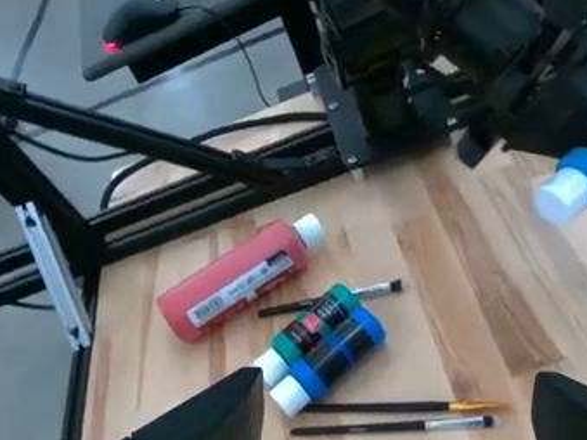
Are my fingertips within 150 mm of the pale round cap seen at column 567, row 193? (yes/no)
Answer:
no
